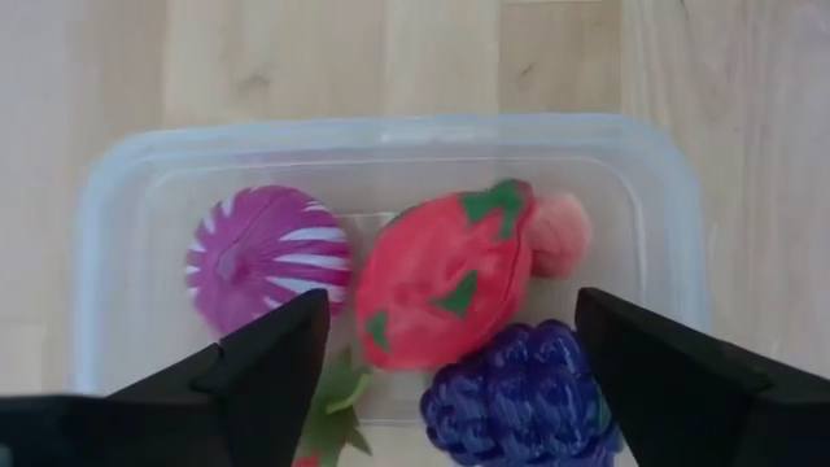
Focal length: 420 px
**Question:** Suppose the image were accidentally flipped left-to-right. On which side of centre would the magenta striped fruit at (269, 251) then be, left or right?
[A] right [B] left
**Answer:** A

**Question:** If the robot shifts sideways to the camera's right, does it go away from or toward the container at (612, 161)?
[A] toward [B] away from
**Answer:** A

